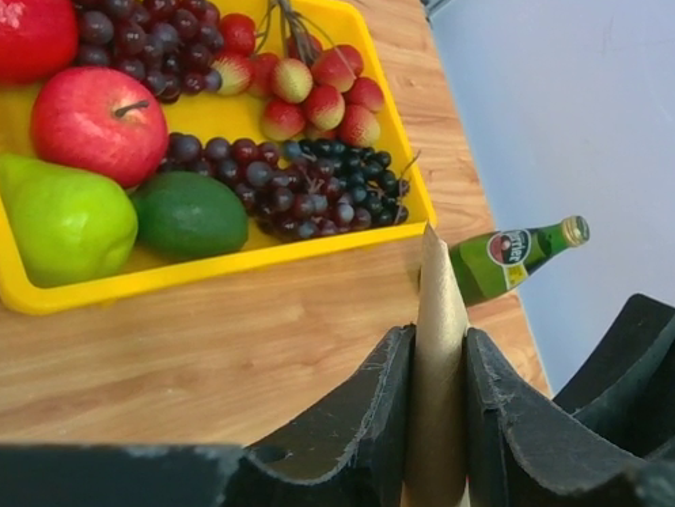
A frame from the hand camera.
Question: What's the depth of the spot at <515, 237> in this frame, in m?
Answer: 0.547

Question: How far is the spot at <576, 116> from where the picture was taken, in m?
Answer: 0.737

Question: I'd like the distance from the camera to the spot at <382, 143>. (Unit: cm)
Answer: 59.7

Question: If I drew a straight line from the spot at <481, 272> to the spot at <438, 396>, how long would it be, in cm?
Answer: 46.4

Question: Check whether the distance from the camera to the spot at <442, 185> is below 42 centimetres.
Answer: no

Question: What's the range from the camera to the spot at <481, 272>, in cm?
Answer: 56.6

